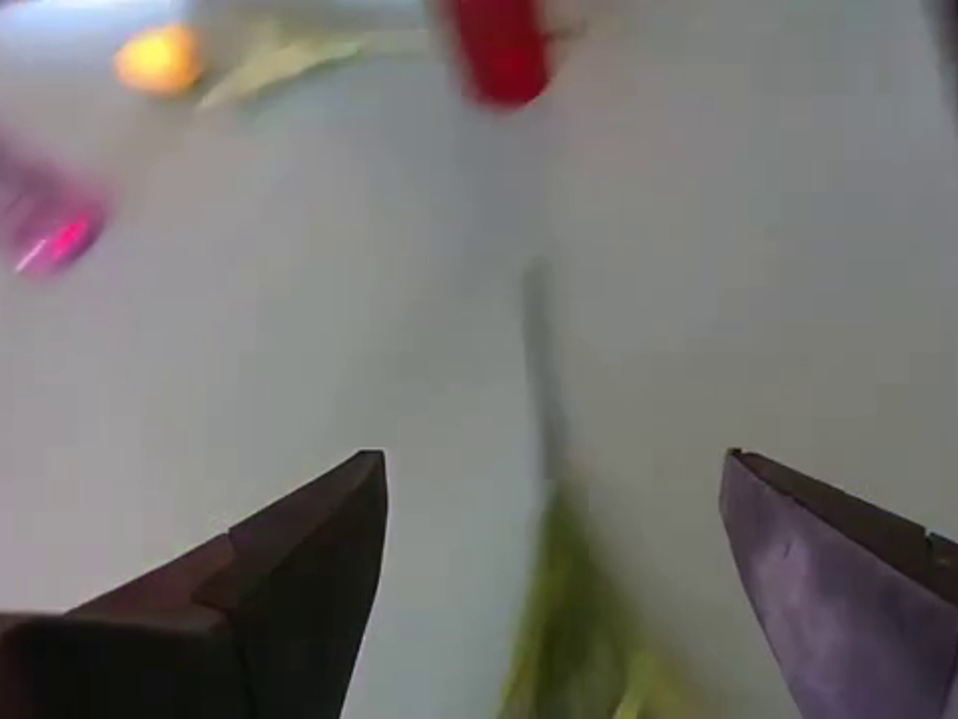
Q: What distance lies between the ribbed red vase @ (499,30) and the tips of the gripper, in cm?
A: 29.8
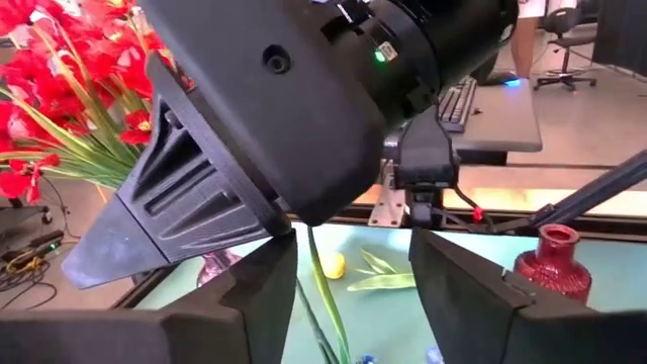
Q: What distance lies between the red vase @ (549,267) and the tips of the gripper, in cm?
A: 26.0
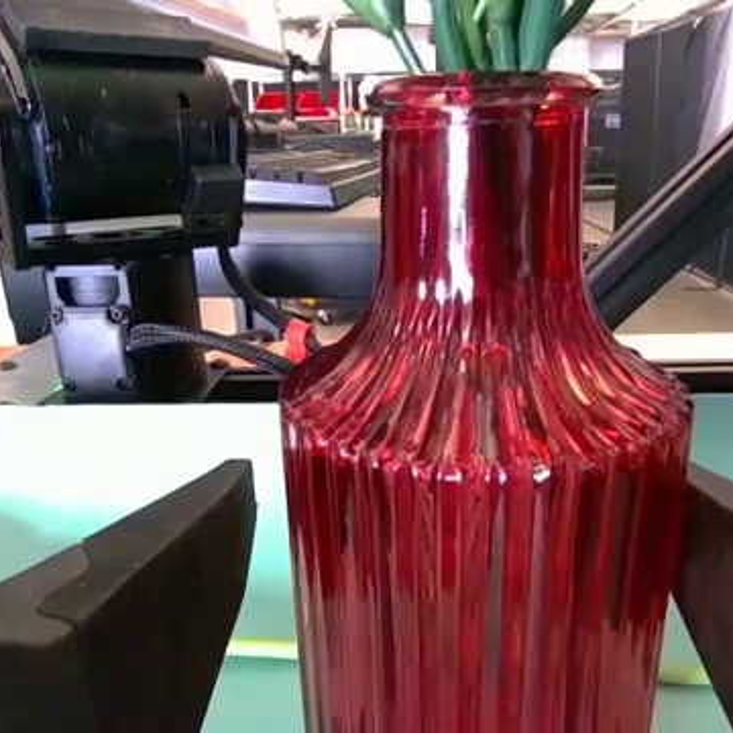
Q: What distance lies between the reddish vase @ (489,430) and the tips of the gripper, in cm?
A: 3.4
